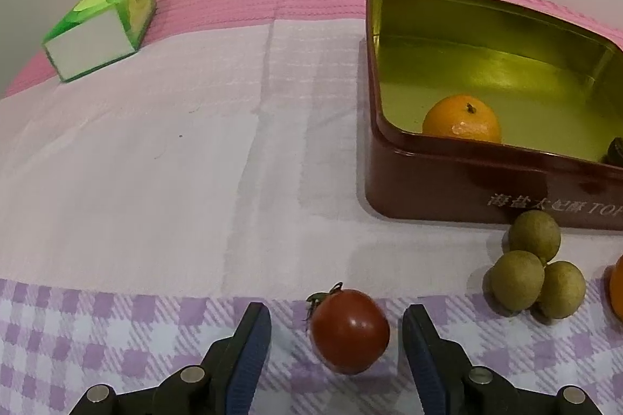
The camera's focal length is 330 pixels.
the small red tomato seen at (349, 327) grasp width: 1.0 in
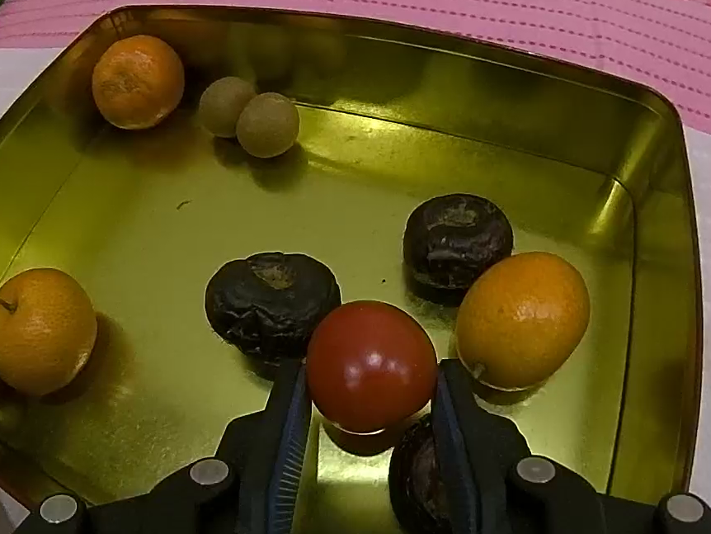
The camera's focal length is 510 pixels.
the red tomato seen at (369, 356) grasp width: 1.1 in
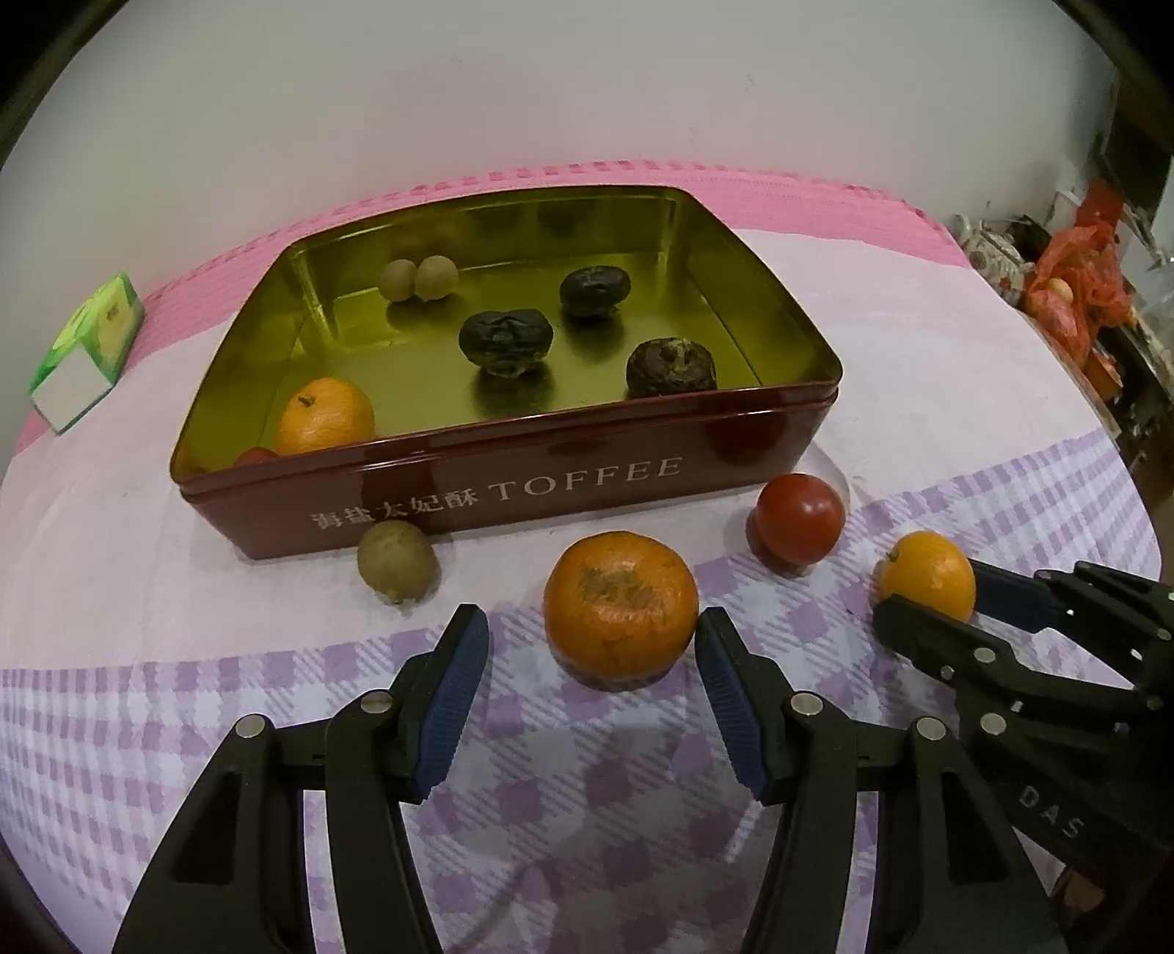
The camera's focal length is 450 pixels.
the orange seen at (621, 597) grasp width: 1.6 in
